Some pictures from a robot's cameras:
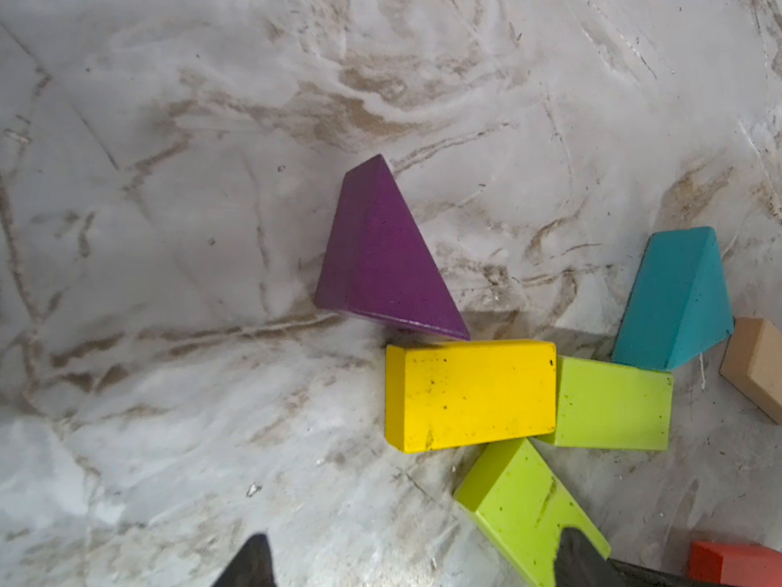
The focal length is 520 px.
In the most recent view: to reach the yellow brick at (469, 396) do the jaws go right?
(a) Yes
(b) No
a
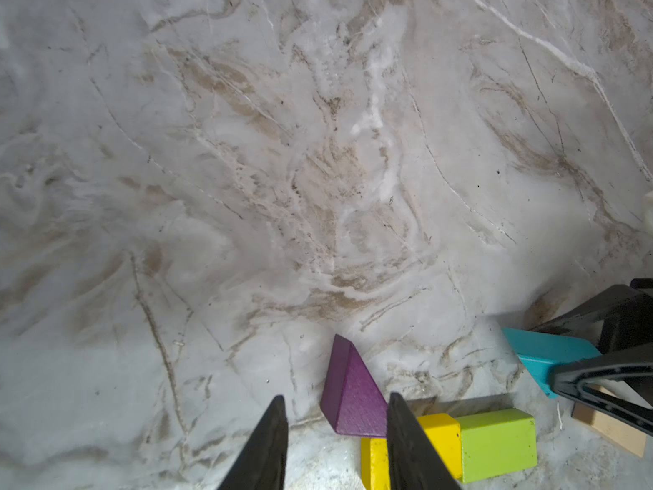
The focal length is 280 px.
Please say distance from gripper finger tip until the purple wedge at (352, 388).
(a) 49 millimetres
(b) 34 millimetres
a
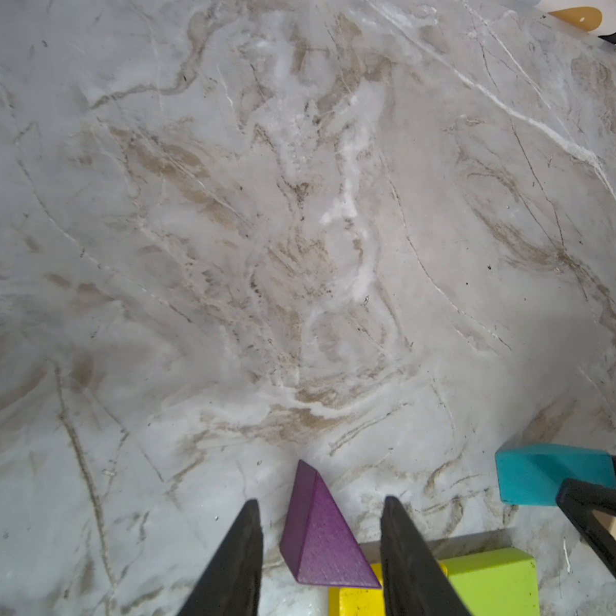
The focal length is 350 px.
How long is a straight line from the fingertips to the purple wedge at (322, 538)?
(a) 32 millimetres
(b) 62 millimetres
b
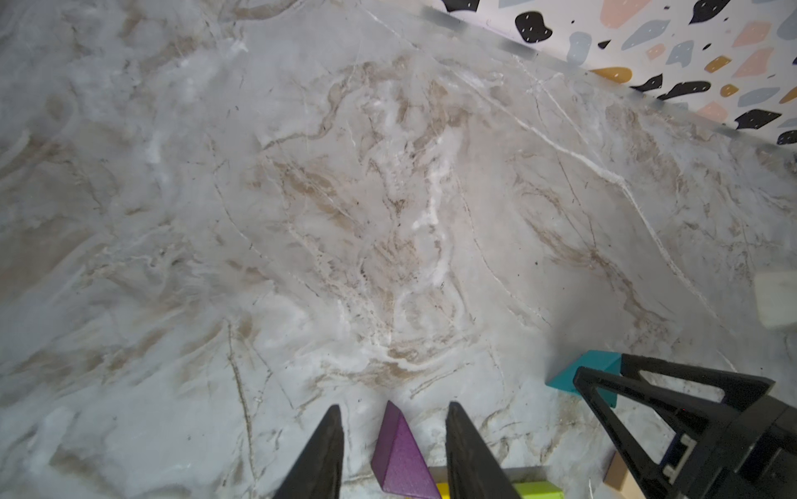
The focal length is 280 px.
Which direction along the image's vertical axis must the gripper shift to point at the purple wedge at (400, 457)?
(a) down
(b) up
a
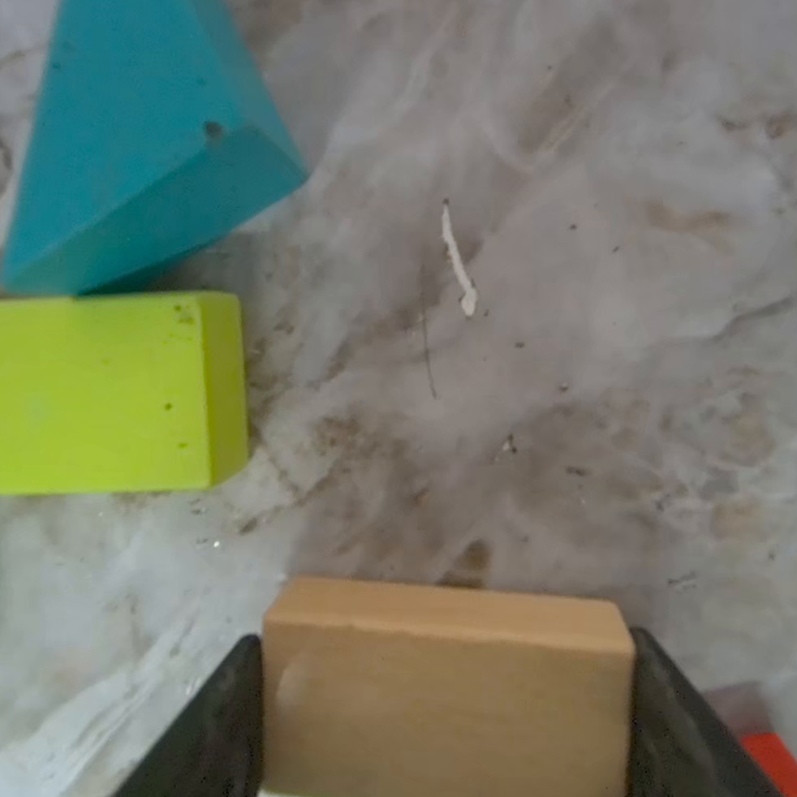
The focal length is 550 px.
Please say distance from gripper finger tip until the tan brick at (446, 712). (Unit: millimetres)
10 millimetres
